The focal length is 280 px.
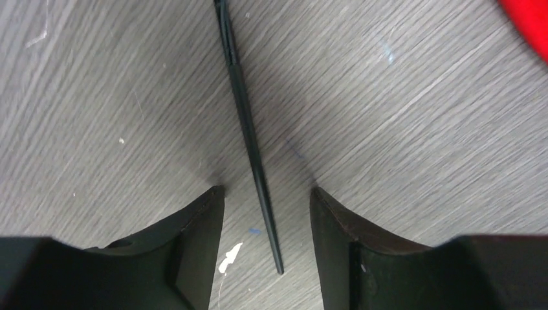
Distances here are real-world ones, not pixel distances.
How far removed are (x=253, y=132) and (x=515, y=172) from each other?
13.3cm

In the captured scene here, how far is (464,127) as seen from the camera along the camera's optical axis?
5.14 inches

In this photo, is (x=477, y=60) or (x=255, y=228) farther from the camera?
(x=255, y=228)

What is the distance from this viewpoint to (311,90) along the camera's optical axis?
0.124 meters

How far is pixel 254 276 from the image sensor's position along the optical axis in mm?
176

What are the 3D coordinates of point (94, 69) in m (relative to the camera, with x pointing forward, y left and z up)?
(0.121, 0.079, 0.038)

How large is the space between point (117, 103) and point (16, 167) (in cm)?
7.2

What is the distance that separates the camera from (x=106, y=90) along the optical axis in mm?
126

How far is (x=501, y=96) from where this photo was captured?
0.124m

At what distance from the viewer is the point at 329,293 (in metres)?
0.100

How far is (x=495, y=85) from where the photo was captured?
4.80 inches

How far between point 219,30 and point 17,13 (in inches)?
3.22

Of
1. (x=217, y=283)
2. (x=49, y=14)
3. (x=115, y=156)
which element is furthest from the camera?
(x=217, y=283)

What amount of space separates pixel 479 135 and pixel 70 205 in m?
0.216

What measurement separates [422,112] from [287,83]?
0.063 meters

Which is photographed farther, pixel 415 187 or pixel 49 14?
pixel 415 187

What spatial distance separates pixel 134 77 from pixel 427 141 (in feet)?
0.454

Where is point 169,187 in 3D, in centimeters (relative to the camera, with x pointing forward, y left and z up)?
(14.8, 5.6, -1.7)

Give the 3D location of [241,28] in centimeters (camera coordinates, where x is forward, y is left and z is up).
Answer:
(11.4, 1.3, 5.1)

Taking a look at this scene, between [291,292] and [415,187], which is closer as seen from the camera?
[415,187]

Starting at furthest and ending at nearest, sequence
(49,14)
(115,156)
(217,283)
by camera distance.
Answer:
(217,283) > (115,156) > (49,14)

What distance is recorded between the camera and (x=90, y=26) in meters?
0.114

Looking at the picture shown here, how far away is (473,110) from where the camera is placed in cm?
12.7
